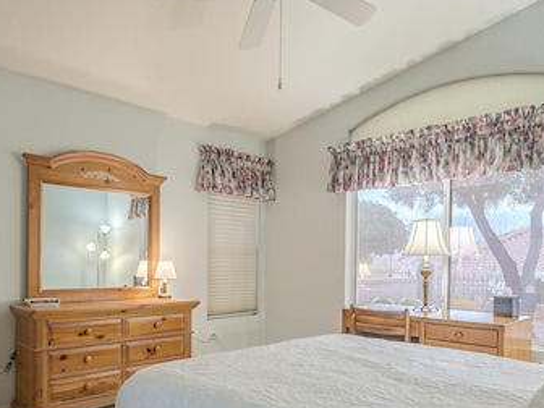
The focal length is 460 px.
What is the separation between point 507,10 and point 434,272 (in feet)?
6.61

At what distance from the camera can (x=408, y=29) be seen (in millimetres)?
3636

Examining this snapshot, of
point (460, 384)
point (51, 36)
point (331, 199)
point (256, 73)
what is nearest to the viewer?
point (460, 384)

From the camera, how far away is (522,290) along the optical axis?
3.54 metres

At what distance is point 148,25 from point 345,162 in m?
2.11

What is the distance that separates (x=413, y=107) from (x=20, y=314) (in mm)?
3528

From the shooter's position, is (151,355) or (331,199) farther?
(331,199)

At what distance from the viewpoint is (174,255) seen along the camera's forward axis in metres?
4.24

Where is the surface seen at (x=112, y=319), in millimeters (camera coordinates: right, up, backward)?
(-1187, -862, -3283)

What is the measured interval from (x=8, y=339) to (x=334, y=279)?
9.33 ft

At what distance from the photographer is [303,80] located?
161 inches

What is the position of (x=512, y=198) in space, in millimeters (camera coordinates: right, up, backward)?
(1821, 24, -3688)

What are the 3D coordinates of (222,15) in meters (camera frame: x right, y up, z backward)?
(-0.34, 1.22, -3.17)

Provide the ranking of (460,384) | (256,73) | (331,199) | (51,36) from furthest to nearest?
(331,199) → (256,73) → (51,36) → (460,384)

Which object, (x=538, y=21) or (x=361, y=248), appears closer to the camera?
(x=538, y=21)

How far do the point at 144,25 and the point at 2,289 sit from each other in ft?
6.91

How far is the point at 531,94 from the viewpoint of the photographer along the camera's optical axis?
11.7 ft

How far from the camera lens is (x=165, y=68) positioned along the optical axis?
362 cm

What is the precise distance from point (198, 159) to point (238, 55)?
123 cm

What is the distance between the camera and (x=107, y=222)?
3761mm

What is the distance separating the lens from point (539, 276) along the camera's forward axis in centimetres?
347

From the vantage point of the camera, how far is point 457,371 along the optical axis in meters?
1.88
